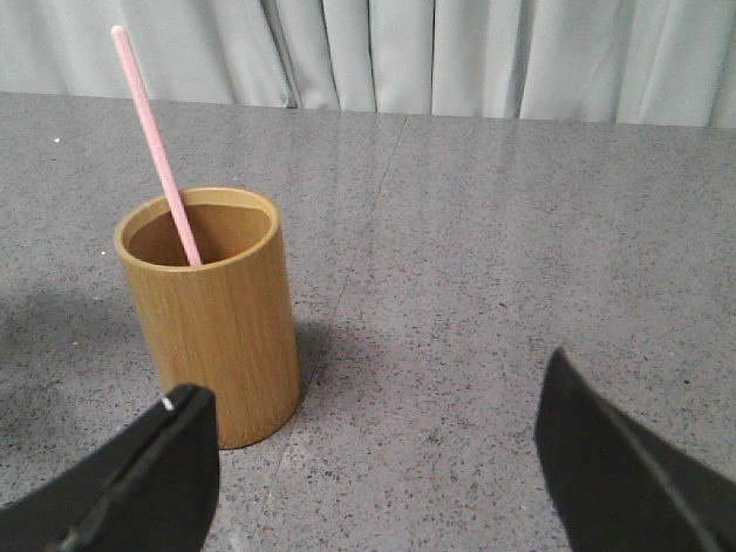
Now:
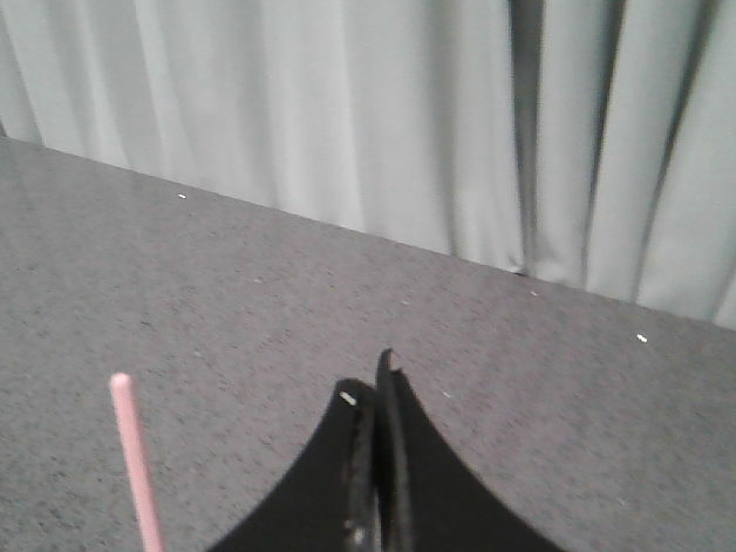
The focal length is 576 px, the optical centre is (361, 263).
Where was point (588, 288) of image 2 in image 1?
[342, 107]
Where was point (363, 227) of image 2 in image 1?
[153, 95]
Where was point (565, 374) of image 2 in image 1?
[322, 154]
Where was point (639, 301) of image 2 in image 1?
[378, 108]
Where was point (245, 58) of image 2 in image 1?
out of view
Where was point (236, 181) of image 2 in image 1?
[23, 74]
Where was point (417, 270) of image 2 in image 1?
[204, 115]
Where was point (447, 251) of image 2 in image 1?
[229, 101]
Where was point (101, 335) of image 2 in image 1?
out of view
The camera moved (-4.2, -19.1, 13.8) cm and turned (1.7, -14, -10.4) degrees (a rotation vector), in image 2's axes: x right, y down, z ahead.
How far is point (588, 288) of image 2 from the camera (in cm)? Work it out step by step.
Match in image 1: (342, 107)
Lens distortion: small
With the camera's turn undone = (342, 107) rotated by (-1.7, 14, 10.4) degrees = (511, 133)
Disparity in y = 133 - 288 = -155 px
Pixels from centre = 133 - 263 = -130 px
Depth = (focal length * move down - pixels from centre * move ahead) / disparity = (576 * (-19.1) - (-130) * 13.8) / (-155) = (-11001.6 - (-1794)) / (-155) = -9207.6 / (-155) = 59.4 cm
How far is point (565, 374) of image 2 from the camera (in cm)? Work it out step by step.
Match in image 1: (322, 154)
Lens distortion: small
With the camera's turn undone = (322, 154) rotated by (-1.7, 14, 10.4) degrees = (482, 177)
Disparity in y = 177 - 374 = -197 px
Pixels from centre = 177 - 263 = -86 px
Depth = (focal length * move down - pixels from centre * move ahead) / disparity = (576 * (-19.1) - (-86) * 13.8) / (-197) = (-11001.6 - (-1186.8)) / (-197) = -9814.8 / (-197) = 49.8 cm
